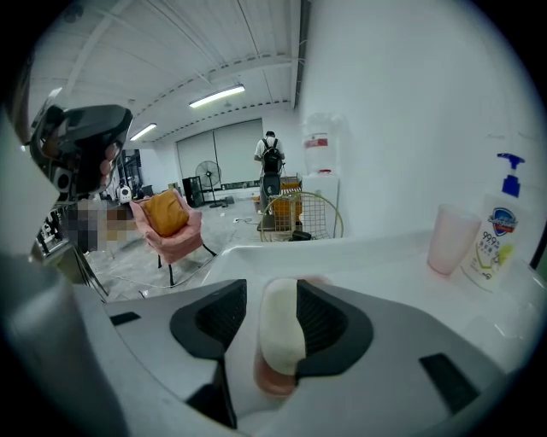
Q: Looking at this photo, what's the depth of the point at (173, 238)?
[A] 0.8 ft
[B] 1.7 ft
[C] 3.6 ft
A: C
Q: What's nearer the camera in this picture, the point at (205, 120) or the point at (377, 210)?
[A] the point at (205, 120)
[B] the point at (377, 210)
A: B
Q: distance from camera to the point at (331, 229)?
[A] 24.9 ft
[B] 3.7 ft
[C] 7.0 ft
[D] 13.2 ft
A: B
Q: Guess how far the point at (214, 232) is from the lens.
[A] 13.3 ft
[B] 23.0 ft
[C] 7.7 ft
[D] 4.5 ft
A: C
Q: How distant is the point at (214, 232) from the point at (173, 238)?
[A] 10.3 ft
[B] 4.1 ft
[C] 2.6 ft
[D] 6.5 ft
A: B
